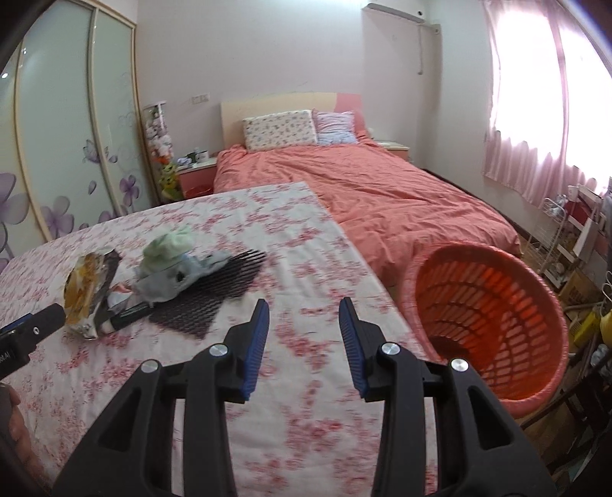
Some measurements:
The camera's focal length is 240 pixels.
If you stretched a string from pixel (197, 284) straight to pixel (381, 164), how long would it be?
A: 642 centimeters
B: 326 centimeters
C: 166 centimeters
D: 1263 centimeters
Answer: C
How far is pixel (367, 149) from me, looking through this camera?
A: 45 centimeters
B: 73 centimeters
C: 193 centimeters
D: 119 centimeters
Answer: C
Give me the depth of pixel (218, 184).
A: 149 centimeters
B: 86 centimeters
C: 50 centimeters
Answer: A
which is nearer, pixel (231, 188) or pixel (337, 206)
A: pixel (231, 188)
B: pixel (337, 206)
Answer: B
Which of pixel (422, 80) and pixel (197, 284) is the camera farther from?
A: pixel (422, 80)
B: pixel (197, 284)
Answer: A
